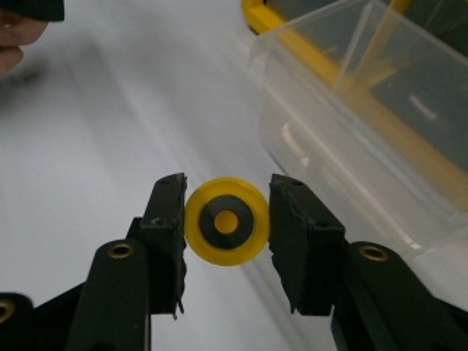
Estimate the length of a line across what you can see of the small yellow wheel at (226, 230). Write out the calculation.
True size ≈ 2.4 cm
Endpoints: (226, 177), (226, 265)
Size in the image = 265 - 177 = 88 px
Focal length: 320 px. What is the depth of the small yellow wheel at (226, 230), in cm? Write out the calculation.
Distance = focal length × true size / size in the image = 320 × 2.4 / 88 = 8.7 cm
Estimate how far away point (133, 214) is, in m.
0.22
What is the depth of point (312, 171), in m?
0.18
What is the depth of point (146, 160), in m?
0.24
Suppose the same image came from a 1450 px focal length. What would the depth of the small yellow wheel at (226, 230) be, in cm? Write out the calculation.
Distance = focal length × true size / size in the image = 1450 × 2.4 / 88 = 39.5 cm
